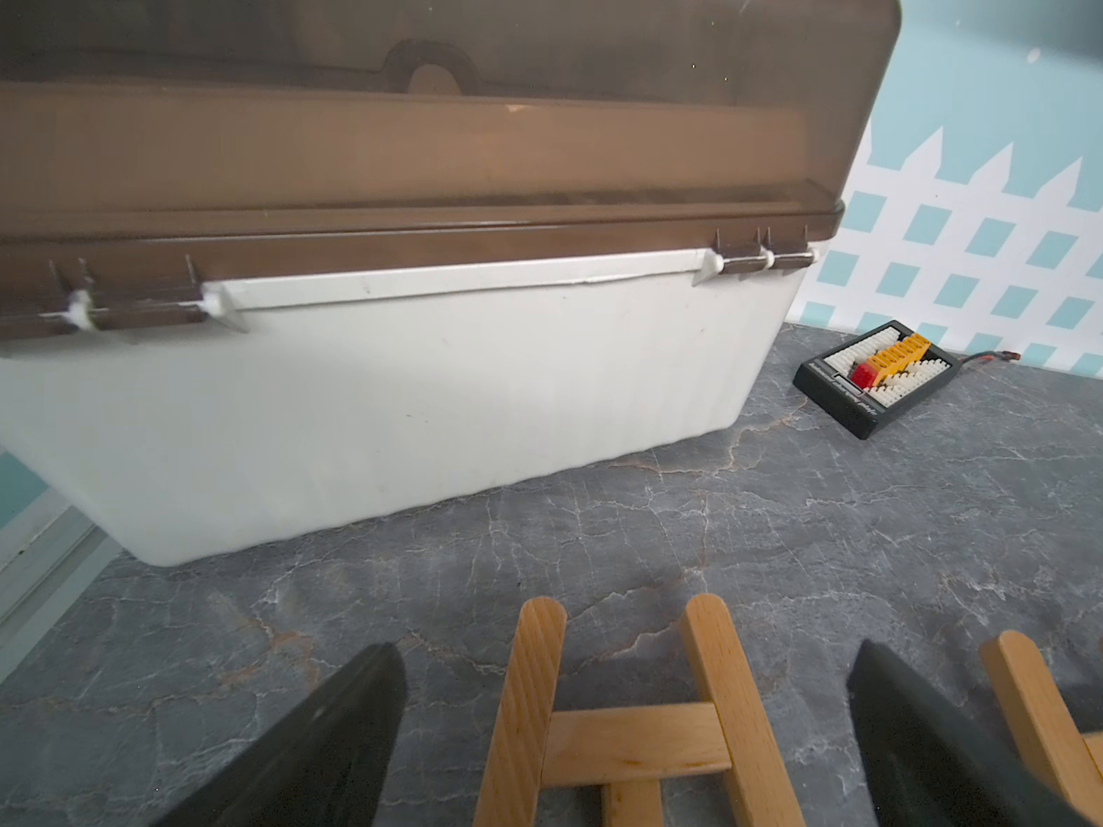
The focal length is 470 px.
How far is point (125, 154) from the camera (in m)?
0.115
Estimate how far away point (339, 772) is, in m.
0.078
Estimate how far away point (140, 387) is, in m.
0.140
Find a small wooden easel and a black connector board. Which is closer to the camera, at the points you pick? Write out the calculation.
Small wooden easel: at (613, 747), depth ≈ 15.6 cm
Black connector board: at (851, 404), depth ≈ 32.9 cm
Comparison: 15.6 < 32.9
Closer: small wooden easel
